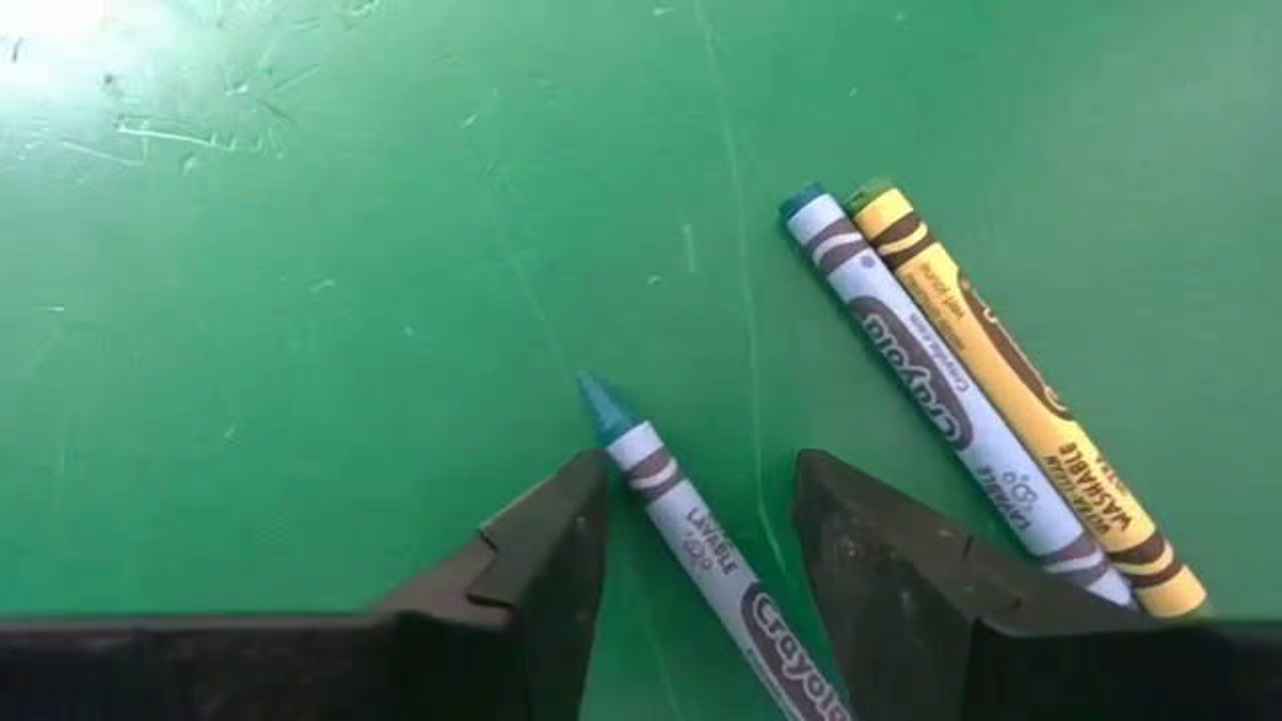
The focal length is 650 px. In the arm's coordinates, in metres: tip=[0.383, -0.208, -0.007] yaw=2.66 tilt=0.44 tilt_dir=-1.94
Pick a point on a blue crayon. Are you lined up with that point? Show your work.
Blue crayon: at (700, 551)
Spot straight below the gripper: (706, 479)
Offset right in the picture: about -0.002 m
Offset up in the picture: about -0.010 m
Picture right, in the arm's axes = (cos(yaw), sin(yaw)) = (cos(2.66), sin(2.66)) = (-0.886, 0.463)
Picture up, in the arm's axes = (-sin(yaw), cos(yaw)) = (-0.463, -0.886)
Move = offset right * picture right + offset up * picture up = -0.002 * (-0.886, 0.463) + (-0.010) * (-0.463, -0.886) = (0.006, 0.008) m
Goal = tip + move = (0.383, -0.208) + (0.006, 0.008) = (0.389, -0.200) m
Length of the move = sqrt(0.006^2 + 0.008^2) = 0.010 m
Lined up (within 0.02 m)? 0.010 < 0.02, so yes
